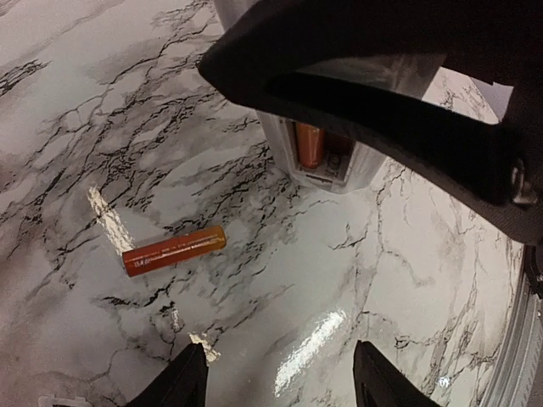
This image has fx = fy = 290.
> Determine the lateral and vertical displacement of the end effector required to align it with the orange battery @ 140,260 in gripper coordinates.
Left: 0.053m and up: 0.028m
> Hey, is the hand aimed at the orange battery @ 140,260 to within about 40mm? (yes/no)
No
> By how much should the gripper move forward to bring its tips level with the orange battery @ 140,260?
About 0.019m
